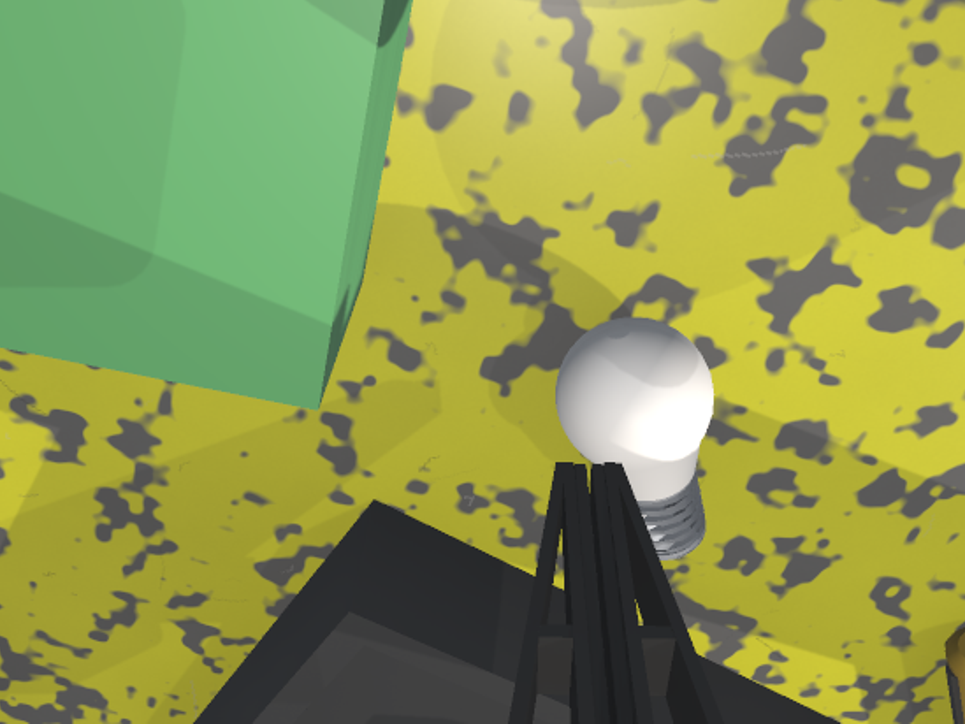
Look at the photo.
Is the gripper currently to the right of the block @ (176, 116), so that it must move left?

yes

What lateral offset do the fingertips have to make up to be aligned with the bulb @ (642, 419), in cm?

1.0 centimetres to the right

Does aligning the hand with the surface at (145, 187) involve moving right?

no

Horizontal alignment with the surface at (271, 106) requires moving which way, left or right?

left

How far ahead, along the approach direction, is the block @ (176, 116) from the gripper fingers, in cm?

0.7 centimetres

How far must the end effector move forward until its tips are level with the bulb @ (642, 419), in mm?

17 millimetres

